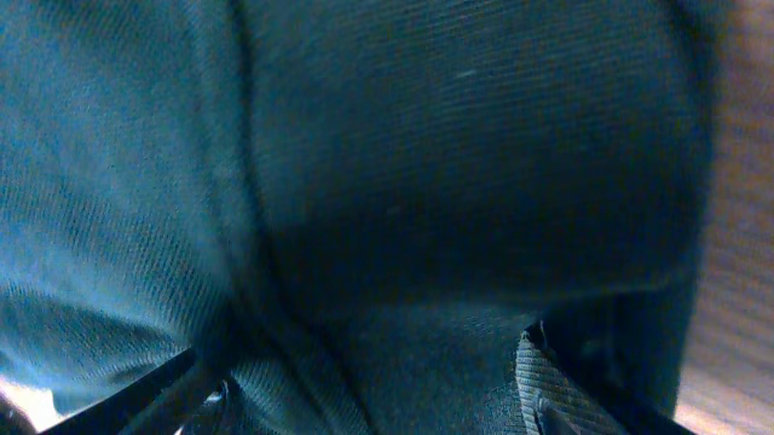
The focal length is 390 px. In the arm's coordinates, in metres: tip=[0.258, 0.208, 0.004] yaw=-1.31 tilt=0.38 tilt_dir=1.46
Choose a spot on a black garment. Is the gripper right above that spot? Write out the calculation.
Black garment: pixel (356, 177)
Spot straight below the gripper: (394, 339)
Gap right in the picture ≈ -0.009 m
Gap up in the picture ≈ 0.043 m
Picture right, in the arm's axes = (cos(yaw), sin(yaw)) = (cos(-1.31), sin(-1.31)) = (0.258, -0.966)
Picture up, in the arm's axes = (-sin(yaw), cos(yaw)) = (0.966, 0.258)
Move = gap right * picture right + gap up * picture up = -0.009 * (0.258, -0.966) + 0.043 * (0.966, 0.258) = (0.039, 0.020) m
New position = tip + move = (0.258, 0.208) + (0.039, 0.020) = (0.297, 0.228) m
Length of the move = sqrt(0.039^2 + 0.020^2) = 0.044 m
Lined up (within 0.02 m)? 0.044 >= 0.02, so no
